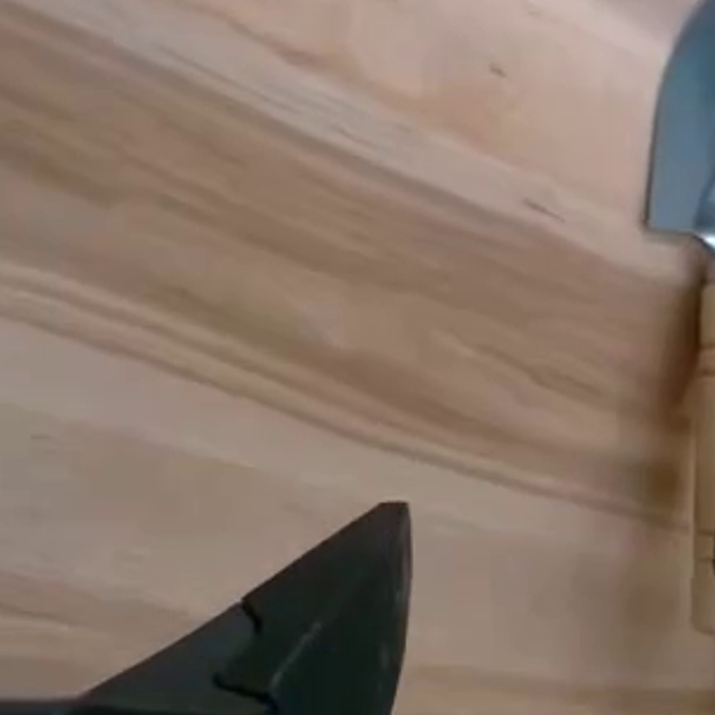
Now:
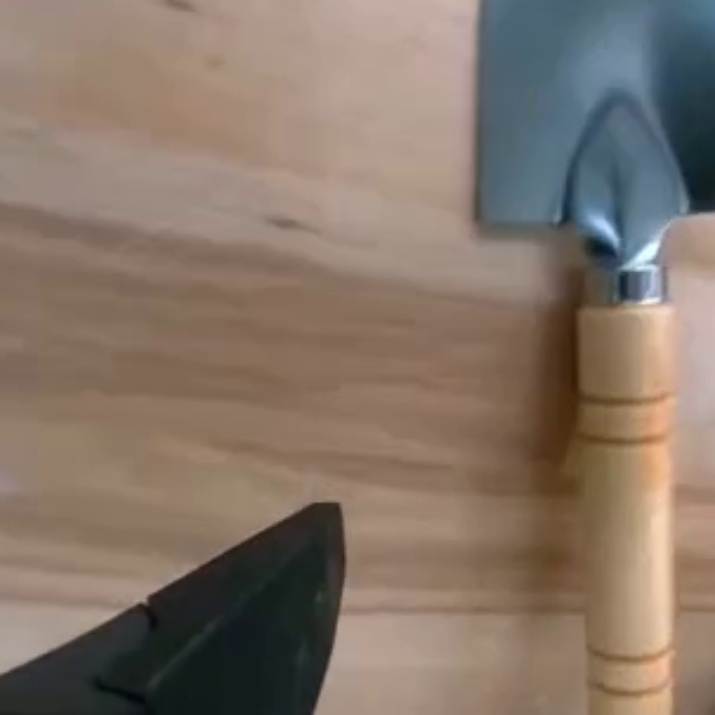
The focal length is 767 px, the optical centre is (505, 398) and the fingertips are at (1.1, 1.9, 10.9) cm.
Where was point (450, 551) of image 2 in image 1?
[598, 455]
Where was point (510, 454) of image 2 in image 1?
[646, 390]
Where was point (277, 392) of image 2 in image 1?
[512, 315]
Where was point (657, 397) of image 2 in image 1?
out of view
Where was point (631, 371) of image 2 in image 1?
out of view
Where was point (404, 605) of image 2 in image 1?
[562, 494]
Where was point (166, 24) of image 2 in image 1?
[491, 81]
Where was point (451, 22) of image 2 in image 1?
[643, 99]
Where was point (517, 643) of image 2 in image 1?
[636, 543]
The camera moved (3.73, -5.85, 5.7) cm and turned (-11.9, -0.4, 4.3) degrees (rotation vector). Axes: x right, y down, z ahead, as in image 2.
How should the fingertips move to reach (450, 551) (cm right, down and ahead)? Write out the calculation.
In image 1: (598, 455)
Lens distortion: small
Without the rotation = (598, 455) rotated by (11.9, 0.4, -4.3) degrees = (602, 288)
Disparity in y = 288 - 551 = -263 px
Pixels from centre = 288 - 398 = -110 px
Depth = (focal length · move down - pixels from centre · move ahead) / disparity = (767 · (-5.85) - (-110) · 5.7) / (-263) = (-4486.95 - (-627)) / (-263) = -3859.95 / (-263) = 14.7 cm
Right of the camera = (x - centre x) · depth / focal length = (450 - 505) · 14.7 / 767 = -1.1 cm
Down from the camera = (y - centre y) · depth / focal length = (551 - 398) · 14.7 / 767 = 2.9 cm
Offset = (right, down, depth) - fingertips = (-1.1, 2.9, 14.7) - (1.1, 1.9, 10.9) = (-2.2, 1.0, 3.8) cm
Between the fingers? no
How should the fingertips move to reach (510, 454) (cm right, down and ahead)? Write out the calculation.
In image 1: (646, 390)
Lens distortion: small
Without the rotation = (646, 390) rotated by (11.9, 0.4, -4.3) degrees = (648, 217)
Disparity in y = 217 - 454 = -237 px
Pixels from centre = 217 - 398 = -181 px
Depth = (focal length · move down - pixels from centre · move ahead) / disparity = (767 · (-5.85) - (-181) · 5.7) / (-237) = (-4486.95 - (-1031.7)) / (-237) = -3455.25 / (-237) = 14.6 cm
Right of the camera = (x - centre x) · depth / focal length = (510 - 505) · 14.6 / 767 = 0.1 cm
Down from the camera = (y - centre y) · depth / focal length = (454 - 398) · 14.6 / 767 = 1.1 cm
Offset = (right, down, depth) - fingertips = (0.1, 1.1, 14.6) - (1.1, 1.9, 10.9) = (-1.0, -0.8, 3.7) cm
Between the fingers? no
